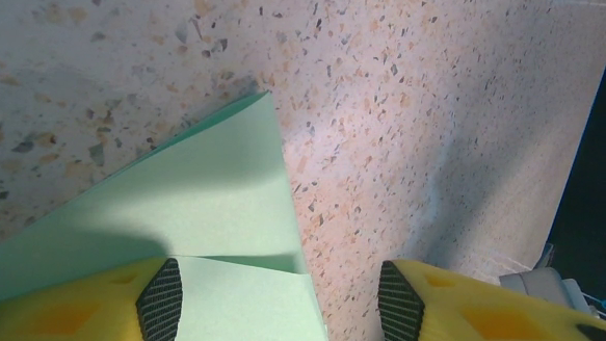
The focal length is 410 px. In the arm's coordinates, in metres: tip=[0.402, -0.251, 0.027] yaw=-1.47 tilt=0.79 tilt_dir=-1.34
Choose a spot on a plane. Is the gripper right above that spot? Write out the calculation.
Plane: at (211, 191)
Where the gripper would land: (232, 244)
Offset right in the image ≈ -0.005 m
Offset up in the image ≈ 0.018 m
Image right, in the arm's axes = (cos(yaw), sin(yaw)) = (cos(-1.47), sin(-1.47)) = (0.101, -0.995)
Image up, in the arm's axes = (-sin(yaw), cos(yaw)) = (0.995, 0.101)
Move = offset right · image right + offset up · image up = -0.005 · (0.101, -0.995) + 0.018 · (0.995, 0.101) = (0.017, 0.007) m
Target = tip + move = (0.402, -0.251) + (0.017, 0.007) = (0.419, -0.244) m
Distance to move = √(0.017² + 0.007²) = 0.018 m
Lined up (within 0.02 m)? 0.018 < 0.02, so yes
